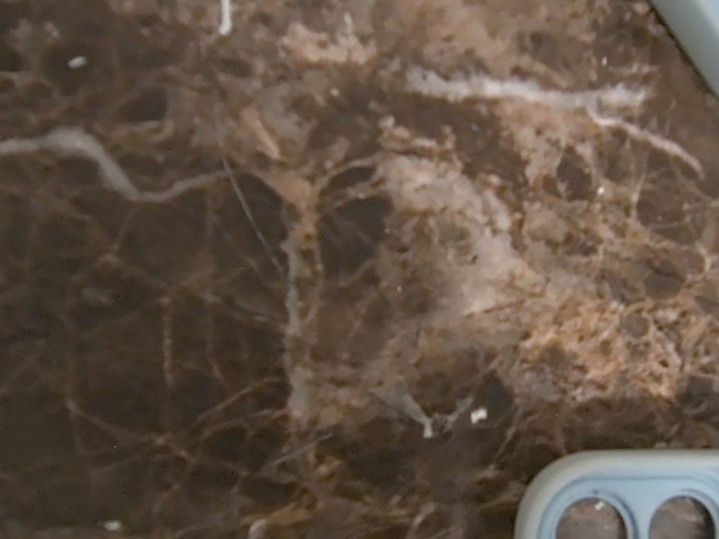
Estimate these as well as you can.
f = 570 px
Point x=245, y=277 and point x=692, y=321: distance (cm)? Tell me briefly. I'd say 8.3 centimetres.
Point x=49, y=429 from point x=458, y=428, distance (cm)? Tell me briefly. Roughly 6.2 centimetres.
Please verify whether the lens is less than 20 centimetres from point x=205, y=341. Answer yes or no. Yes
